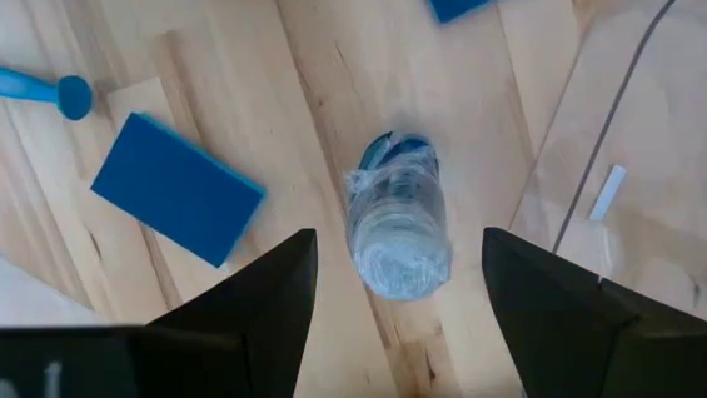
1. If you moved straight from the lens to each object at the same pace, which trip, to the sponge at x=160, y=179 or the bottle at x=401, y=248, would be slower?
the sponge
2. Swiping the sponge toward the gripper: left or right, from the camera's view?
right
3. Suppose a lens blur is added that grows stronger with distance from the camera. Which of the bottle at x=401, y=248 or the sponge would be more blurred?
the sponge
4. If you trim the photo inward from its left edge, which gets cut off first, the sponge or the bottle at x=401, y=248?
the sponge
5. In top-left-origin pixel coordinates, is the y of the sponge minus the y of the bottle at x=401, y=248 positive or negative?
negative
